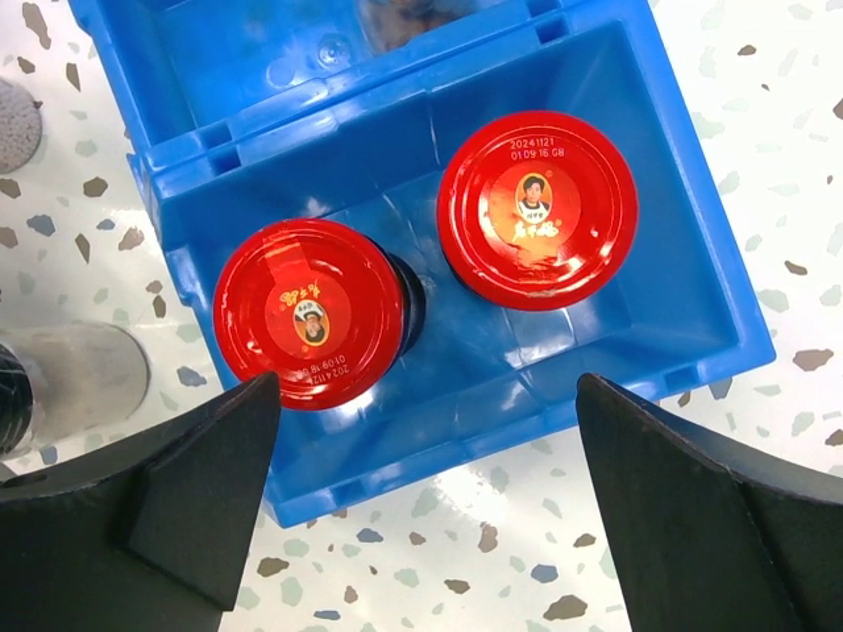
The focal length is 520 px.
[request] Pick the nearer of the red cap at (536, 213) and the blue bin.
[reply] The red cap.
[request] is the red cap at (536, 213) over 8 cm wide
Write 1 for yes and 0 for no.
[reply] 0
[request] Now find how far the blue bin at (358, 154) is from the red cap at (536, 213).
[reply] Approx. 10.0 cm.
